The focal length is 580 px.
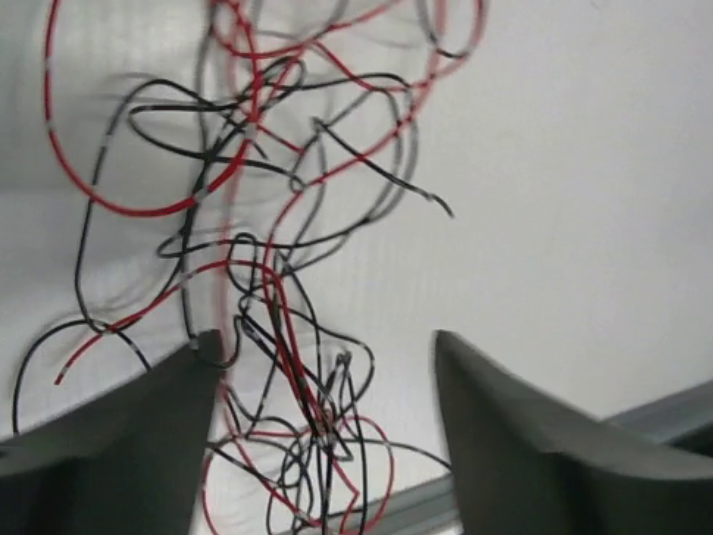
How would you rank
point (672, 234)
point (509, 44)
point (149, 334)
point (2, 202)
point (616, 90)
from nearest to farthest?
point (2, 202) < point (149, 334) < point (509, 44) < point (616, 90) < point (672, 234)

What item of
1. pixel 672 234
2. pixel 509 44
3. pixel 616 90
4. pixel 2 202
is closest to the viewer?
pixel 2 202

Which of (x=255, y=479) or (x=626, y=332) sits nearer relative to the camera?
(x=255, y=479)

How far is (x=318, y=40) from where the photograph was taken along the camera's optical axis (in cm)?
17.8

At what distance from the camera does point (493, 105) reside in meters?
0.223

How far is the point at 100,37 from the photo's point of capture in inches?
5.79

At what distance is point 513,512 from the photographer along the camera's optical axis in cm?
8.1

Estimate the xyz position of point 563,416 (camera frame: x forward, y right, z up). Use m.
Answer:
(0.090, 0.031, -0.023)

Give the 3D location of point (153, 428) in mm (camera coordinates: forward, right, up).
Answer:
(89, -33, -26)

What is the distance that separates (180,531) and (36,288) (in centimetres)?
9.5

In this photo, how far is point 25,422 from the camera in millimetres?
176

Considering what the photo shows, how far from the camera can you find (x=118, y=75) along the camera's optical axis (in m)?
0.153

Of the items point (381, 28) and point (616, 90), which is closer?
point (381, 28)

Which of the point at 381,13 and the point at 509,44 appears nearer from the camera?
the point at 381,13

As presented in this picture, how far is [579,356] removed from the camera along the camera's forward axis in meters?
0.316

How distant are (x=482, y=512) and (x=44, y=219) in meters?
0.136

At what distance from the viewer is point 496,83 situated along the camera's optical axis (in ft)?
0.721

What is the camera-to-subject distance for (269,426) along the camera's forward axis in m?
0.227

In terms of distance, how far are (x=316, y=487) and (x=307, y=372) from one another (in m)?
0.064

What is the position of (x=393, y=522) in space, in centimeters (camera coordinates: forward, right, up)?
(29.3, 1.8, -13.1)

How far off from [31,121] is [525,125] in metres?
0.177

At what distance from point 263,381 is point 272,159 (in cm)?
8.5
